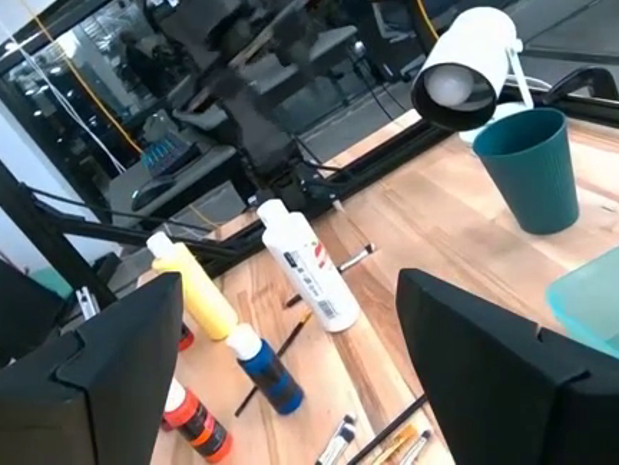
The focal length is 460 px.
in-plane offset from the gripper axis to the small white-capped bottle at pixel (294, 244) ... 0.029 m to the right and 0.144 m down
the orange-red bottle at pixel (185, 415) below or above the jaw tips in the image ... below
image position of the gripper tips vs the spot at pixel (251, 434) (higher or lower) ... higher
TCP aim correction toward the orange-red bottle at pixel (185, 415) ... 0.075 m to the left and 0.279 m down
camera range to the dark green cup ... 0.429 m
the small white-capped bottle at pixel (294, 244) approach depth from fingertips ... 0.326 m
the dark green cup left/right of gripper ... right
